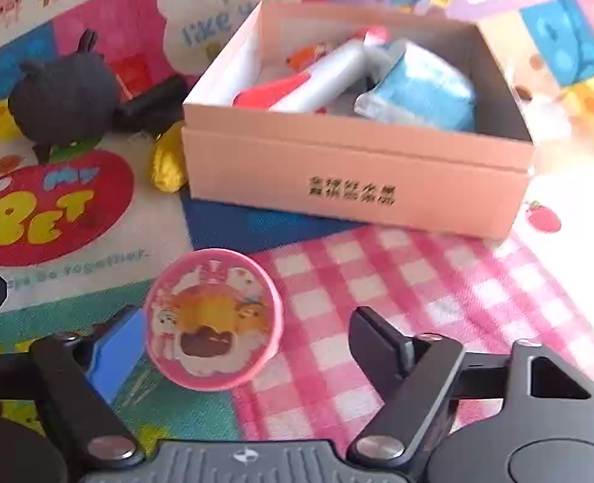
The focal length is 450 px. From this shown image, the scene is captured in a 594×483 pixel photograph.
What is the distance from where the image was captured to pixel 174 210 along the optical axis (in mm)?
279

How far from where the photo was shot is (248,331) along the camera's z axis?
6.14 inches

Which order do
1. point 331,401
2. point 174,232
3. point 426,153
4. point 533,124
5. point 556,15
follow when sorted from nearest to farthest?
point 331,401 < point 426,153 < point 174,232 < point 533,124 < point 556,15

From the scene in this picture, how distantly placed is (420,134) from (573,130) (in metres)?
0.254

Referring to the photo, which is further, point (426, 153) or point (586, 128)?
point (586, 128)

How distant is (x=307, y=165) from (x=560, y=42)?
14.58 inches

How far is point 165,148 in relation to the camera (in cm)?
27.5

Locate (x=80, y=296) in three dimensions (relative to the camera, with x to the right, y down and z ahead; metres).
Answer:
(-0.118, 0.032, 0.230)

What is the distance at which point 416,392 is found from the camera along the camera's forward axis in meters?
0.076

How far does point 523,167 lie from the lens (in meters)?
0.226

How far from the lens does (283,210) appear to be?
0.278m

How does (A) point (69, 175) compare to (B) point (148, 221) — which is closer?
(B) point (148, 221)

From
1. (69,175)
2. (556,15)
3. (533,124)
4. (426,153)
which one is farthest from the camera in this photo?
(556,15)

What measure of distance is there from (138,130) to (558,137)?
1.204 ft

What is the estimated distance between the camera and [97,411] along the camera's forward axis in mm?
64

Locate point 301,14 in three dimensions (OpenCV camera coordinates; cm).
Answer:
(0.7, -20.0, 36.8)

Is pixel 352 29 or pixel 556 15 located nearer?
pixel 352 29

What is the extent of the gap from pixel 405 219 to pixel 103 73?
245mm

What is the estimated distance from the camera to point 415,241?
0.262 meters

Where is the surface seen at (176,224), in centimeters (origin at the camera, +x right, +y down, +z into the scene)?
(-7.3, -1.0, 27.1)

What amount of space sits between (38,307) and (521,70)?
471mm

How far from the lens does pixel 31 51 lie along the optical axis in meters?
0.429
